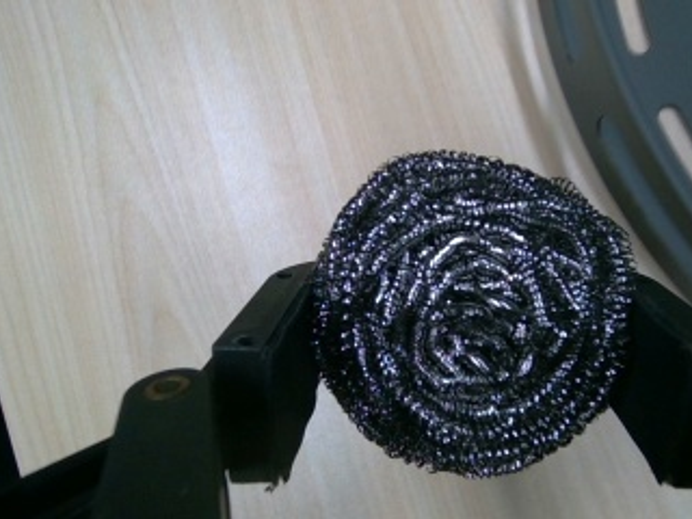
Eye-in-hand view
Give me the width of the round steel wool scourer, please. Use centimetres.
Around 4.6cm
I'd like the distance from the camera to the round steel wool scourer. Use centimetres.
Around 6.4cm
